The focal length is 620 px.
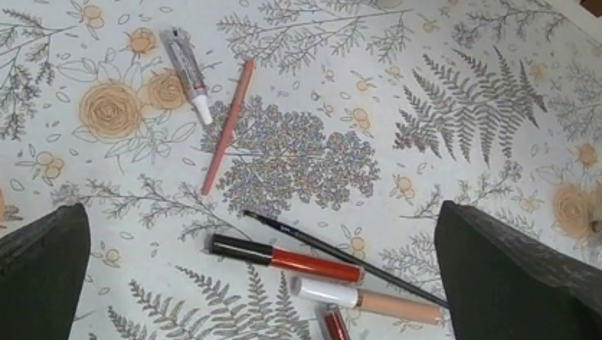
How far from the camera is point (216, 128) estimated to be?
0.417 meters

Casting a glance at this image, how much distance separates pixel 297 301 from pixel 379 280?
62 millimetres

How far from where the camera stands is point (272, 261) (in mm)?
395

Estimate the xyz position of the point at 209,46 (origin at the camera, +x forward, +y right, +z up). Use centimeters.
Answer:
(43.3, -6.5, 8.7)

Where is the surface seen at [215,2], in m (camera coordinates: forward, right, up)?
(0.444, -0.063, 0.122)

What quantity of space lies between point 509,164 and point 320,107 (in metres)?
0.163

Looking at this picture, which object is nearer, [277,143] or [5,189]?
[5,189]

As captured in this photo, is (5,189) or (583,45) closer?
(5,189)

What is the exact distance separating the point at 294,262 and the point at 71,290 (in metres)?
0.269

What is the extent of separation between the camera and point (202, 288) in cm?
38.4

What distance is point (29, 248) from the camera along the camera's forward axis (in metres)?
0.112

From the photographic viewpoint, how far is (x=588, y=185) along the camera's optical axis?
1.715 feet

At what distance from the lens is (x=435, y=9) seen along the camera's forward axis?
1.701 feet

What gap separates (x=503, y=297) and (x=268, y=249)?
291mm

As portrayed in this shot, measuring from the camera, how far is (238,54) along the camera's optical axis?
0.439 metres

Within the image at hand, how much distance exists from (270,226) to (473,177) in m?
0.172

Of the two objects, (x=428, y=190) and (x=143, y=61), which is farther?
(x=428, y=190)

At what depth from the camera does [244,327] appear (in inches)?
15.21

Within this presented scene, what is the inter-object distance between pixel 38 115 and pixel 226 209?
5.21 inches

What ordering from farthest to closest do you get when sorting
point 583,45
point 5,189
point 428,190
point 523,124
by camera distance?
point 583,45 > point 523,124 > point 428,190 > point 5,189

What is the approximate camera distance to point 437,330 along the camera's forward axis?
0.434 metres

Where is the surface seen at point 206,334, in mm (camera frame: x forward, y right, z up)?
(377, -58, -99)

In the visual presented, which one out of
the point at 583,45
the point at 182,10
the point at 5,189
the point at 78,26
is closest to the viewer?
the point at 5,189
